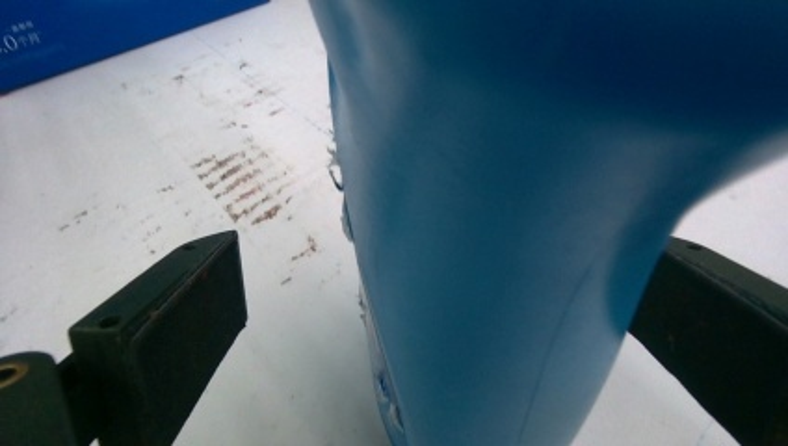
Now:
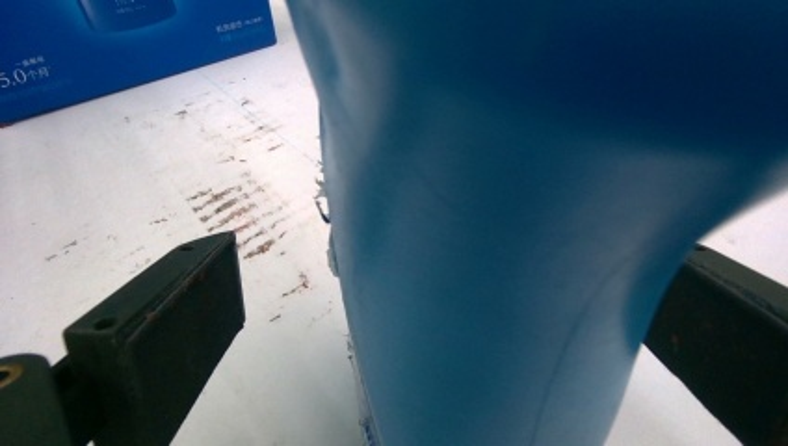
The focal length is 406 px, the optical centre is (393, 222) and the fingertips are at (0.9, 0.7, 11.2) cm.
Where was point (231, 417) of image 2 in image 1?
[249, 373]
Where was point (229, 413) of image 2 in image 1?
[247, 370]
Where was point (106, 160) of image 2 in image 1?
[107, 129]
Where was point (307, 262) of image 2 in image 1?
[315, 226]
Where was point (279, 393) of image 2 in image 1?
[294, 350]
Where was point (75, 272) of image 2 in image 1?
[88, 241]
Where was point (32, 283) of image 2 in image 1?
[48, 252]
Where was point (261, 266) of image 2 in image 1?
[269, 231]
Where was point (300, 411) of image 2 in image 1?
[314, 367]
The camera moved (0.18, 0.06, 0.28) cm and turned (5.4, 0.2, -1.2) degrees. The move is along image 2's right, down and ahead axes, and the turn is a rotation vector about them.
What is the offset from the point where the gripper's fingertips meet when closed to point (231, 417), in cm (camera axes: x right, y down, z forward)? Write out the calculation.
Same point in image 1: (249, 373)
Lens distortion: small
With the camera's turn undone = (249, 373) rotated by (-5.4, -0.2, 1.2) degrees = (238, 415)
Disparity in x = 238 - 231 = 7 px, too small to triangulate
Depth by eye ≈ 14.6 cm
Right of the camera = (x - centre x) * depth / focal length = (231 - 393) * 14.6 / 406 = -5.8 cm
Down from the camera = (y - centre y) * depth / focal length = (417 - 222) * 14.6 / 406 = 7.0 cm
From the fingertips = (right, down, depth) - fingertips = (-5.8, 7.0, 14.6) - (0.9, 0.7, 11.2) = (-6.7, 6.3, 3.4) cm
If I closed now, would that point be between the fingertips? no
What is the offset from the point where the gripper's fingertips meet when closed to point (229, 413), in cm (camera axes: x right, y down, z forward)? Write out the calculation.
Same point in image 1: (247, 370)
Lens distortion: small
With the camera's turn undone = (247, 370) rotated by (-5.4, -0.2, 1.2) degrees = (236, 412)
Disparity in x = 236 - 229 = 7 px, too small to triangulate
Depth by eye ≈ 14.7 cm
Right of the camera = (x - centre x) * depth / focal length = (229 - 393) * 14.7 / 406 = -5.9 cm
Down from the camera = (y - centre y) * depth / focal length = (413 - 222) * 14.7 / 406 = 6.9 cm
From the fingertips = (right, down, depth) - fingertips = (-5.9, 6.9, 14.7) - (0.9, 0.7, 11.2) = (-6.8, 6.2, 3.5) cm
If I closed now, would that point be between the fingertips? no
